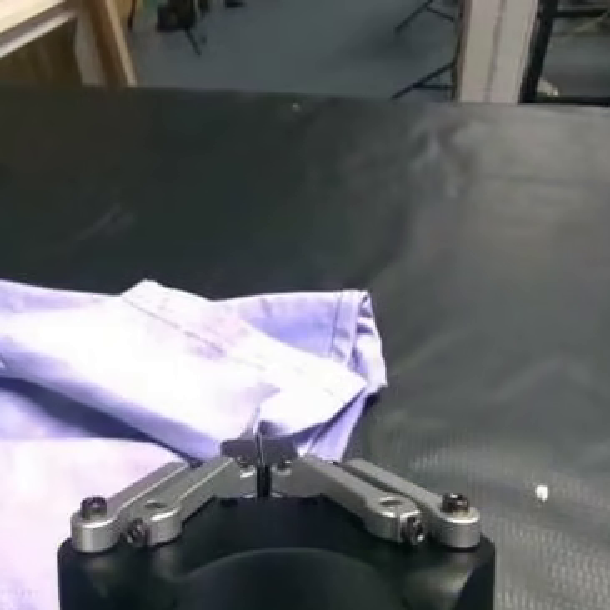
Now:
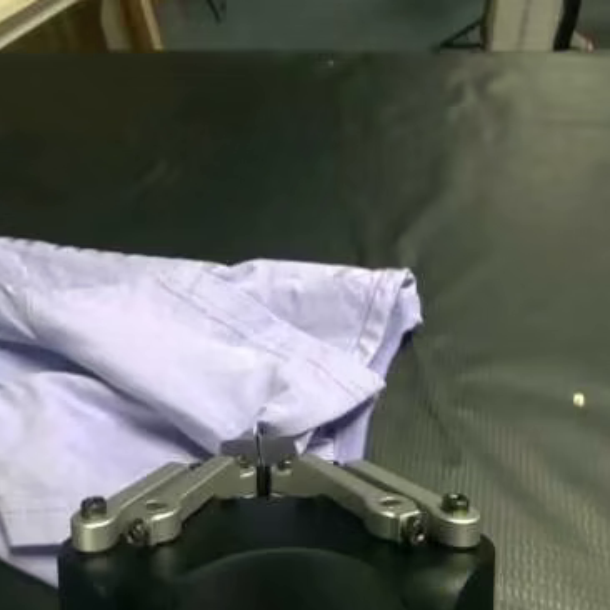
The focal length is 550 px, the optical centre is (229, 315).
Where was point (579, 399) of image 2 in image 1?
[544, 485]
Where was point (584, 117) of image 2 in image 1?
[548, 173]
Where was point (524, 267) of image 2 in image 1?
[487, 332]
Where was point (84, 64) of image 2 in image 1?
[46, 97]
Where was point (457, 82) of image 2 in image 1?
[421, 132]
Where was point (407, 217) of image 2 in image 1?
[368, 273]
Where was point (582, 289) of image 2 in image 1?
[547, 359]
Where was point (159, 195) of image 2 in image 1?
[110, 240]
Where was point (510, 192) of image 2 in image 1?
[474, 250]
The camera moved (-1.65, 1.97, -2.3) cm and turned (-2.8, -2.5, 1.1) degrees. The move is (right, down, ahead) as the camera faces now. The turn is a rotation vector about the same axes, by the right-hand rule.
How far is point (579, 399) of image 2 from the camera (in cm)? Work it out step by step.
In image 1: (544, 485)
Lens distortion: small
Corrected for the turn = (544, 485) rotated by (2.8, 2.5, -1.1) degrees = (575, 454)
Shift in y = 454 - 399 = 55 px
Pixels from centre = 454 - 315 = 139 px
Depth = (focal length * move down - pixels from centre * move ahead) / shift = (550 * 1.97 - 139 * (-2.3)) / 55 = (1083.5 - (-319.7)) / 55 = 1403.2 / 55 = 25.5 cm
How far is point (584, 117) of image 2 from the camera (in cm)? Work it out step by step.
In image 1: (548, 173)
Lens distortion: small
Corrected for the turn = (548, 173) rotated by (2.8, 2.5, -1.1) degrees = (583, 133)
Shift in y = 133 - 117 = 16 px
Pixels from centre = 133 - 315 = -182 px
Depth = (focal length * move down - pixels from centre * move ahead) / shift = (550 * 1.97 - (-182) * (-2.3)) / 16 = (1083.5 - 418.6) / 16 = 664.9 / 16 = 41.6 cm
